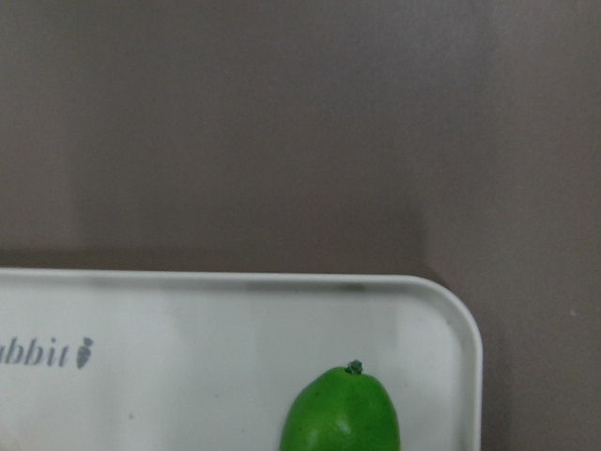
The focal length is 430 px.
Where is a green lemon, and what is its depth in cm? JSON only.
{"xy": [343, 412], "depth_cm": 17.1}
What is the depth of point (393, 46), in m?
0.198
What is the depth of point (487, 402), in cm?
20.3
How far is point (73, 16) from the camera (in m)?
0.215
